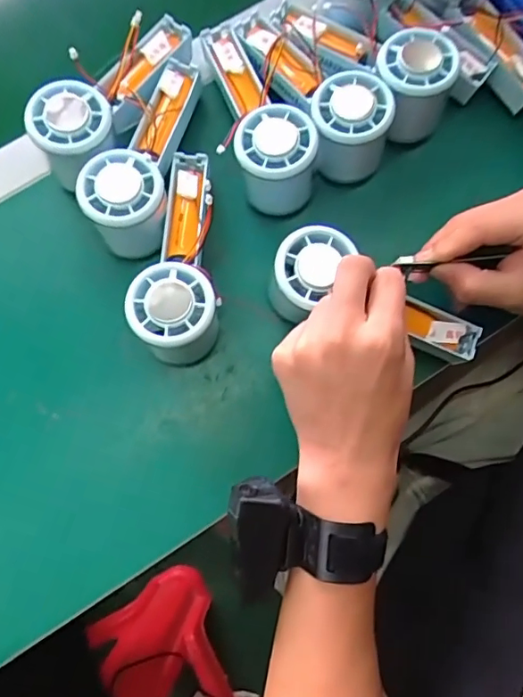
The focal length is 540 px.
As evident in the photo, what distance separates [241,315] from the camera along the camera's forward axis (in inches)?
16.17

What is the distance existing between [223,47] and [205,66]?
0.073 ft

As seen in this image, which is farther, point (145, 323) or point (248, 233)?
point (248, 233)

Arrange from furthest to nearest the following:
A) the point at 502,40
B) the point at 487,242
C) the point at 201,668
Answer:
the point at 201,668 > the point at 502,40 > the point at 487,242

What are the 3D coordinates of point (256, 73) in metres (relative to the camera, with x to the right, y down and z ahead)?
(-0.004, -0.214, 0.417)

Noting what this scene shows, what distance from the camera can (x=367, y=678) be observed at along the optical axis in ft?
1.017

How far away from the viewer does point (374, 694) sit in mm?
309

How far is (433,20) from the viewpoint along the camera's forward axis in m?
0.395

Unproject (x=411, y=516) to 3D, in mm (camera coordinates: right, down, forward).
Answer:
(144, 161, 514)

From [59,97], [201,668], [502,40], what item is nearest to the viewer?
[59,97]

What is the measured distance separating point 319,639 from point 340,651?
1.3 cm

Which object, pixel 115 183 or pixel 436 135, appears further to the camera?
pixel 436 135

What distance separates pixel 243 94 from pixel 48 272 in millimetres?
203

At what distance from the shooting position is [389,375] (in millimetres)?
291

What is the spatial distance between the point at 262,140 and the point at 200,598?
94.9 centimetres

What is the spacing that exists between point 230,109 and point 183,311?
0.188m

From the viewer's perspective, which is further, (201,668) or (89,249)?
(201,668)

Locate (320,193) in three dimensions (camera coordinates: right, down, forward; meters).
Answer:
(0.046, -0.121, 0.418)

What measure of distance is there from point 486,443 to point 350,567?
28.9 cm

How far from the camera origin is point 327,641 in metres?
0.315

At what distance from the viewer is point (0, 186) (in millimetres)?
420

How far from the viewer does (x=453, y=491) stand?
501 mm

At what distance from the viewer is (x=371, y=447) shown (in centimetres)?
30.6
